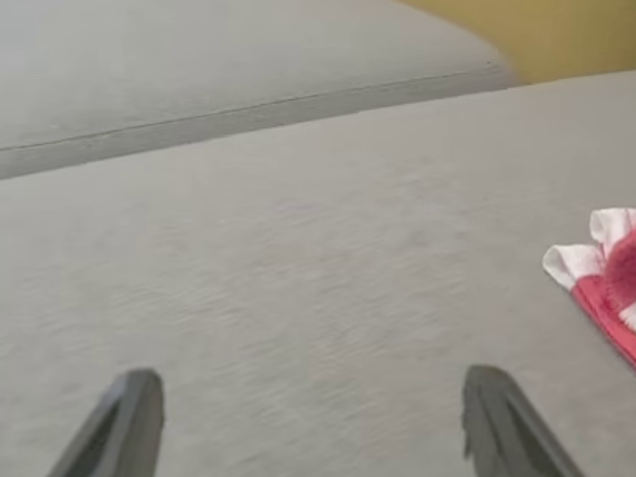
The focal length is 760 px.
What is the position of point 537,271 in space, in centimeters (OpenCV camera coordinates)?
(7.6, 1.2, 26.4)

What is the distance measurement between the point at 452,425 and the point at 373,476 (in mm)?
29

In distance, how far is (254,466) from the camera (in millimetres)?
181

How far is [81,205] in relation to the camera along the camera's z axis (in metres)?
0.315

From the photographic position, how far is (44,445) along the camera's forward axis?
0.611ft

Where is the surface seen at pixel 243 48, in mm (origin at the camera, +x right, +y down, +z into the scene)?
(-61, -154, 646)

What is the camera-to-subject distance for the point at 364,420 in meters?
0.196

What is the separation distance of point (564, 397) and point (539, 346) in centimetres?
2.2

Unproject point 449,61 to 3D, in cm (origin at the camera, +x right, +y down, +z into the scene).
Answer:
(11.6, -15.4, 69.1)

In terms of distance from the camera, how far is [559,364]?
220 millimetres

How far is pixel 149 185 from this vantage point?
0.332 metres

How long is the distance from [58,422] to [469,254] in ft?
0.501

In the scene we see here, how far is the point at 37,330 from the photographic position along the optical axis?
23.0cm

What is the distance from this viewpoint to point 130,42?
63.3 cm

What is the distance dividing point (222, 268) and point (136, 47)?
41.9cm

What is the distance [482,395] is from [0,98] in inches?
20.95

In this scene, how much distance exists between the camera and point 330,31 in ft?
2.269
